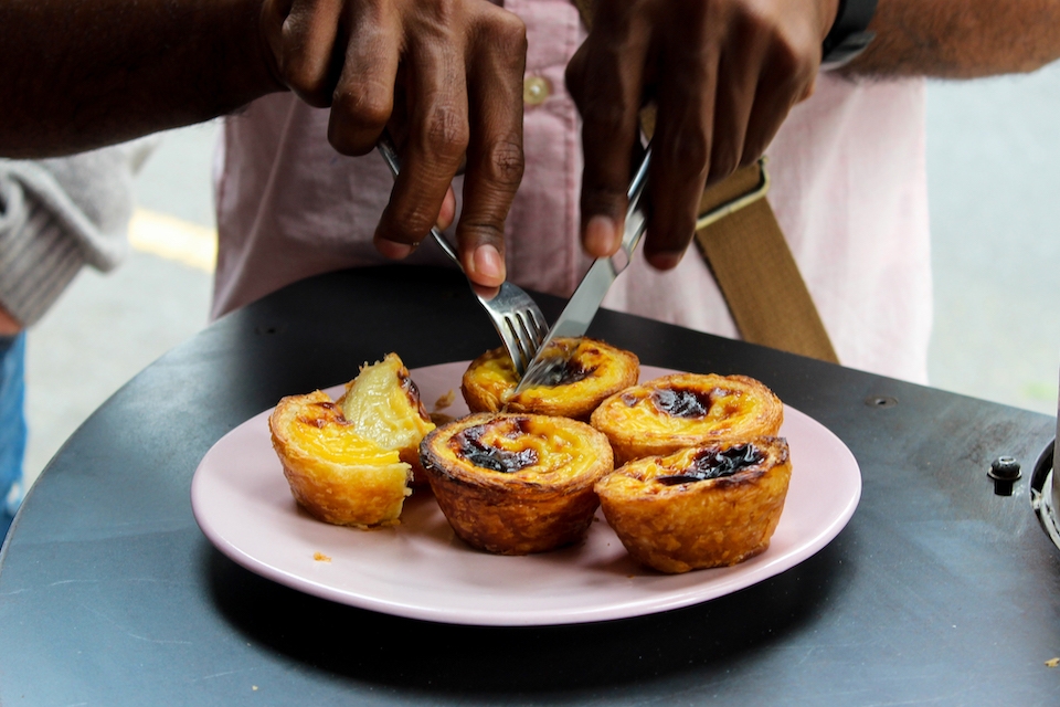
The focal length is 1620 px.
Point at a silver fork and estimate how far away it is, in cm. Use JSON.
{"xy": [499, 305], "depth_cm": 72.4}
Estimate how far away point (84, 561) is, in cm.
62.3
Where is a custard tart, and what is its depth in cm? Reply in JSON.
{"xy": [516, 479], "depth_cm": 61.3}
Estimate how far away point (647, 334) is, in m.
0.834
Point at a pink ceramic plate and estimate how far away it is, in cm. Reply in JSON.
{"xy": [478, 577], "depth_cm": 60.1}
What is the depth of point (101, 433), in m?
0.725
